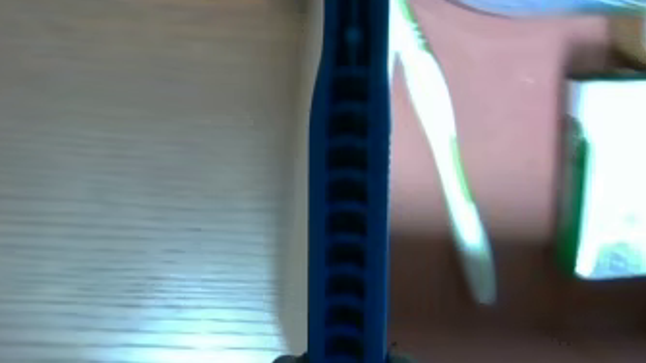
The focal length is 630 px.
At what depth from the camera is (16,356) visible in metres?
0.25

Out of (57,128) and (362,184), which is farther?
(57,128)

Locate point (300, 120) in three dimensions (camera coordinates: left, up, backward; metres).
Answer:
(0.009, 0.025, -0.254)

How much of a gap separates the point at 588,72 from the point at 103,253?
21.6cm

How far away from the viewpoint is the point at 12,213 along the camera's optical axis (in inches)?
9.38

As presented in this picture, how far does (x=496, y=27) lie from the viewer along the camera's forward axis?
262 millimetres

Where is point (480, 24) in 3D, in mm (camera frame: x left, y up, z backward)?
(-66, 66, -260)

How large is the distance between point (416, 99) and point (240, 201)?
0.276ft

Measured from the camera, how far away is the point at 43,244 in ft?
0.80

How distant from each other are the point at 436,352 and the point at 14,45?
8.35 inches

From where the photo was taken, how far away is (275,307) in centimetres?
26.9

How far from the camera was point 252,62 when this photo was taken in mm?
245

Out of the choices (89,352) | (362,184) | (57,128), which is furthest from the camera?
(89,352)

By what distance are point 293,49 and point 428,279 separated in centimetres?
11.7

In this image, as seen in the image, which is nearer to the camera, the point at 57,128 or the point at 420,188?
the point at 57,128

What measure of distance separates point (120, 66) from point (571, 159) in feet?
0.61

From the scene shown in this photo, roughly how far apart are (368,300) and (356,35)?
0.116 feet

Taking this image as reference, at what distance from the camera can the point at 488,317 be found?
29.1cm

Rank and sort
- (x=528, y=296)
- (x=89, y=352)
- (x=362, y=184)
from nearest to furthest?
(x=362, y=184)
(x=89, y=352)
(x=528, y=296)

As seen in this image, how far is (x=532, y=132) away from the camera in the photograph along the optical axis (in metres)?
0.28

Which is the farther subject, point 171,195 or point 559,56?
point 559,56

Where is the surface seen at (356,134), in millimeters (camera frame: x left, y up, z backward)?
(-5, 6, -84)

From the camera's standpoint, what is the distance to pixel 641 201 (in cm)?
26.4
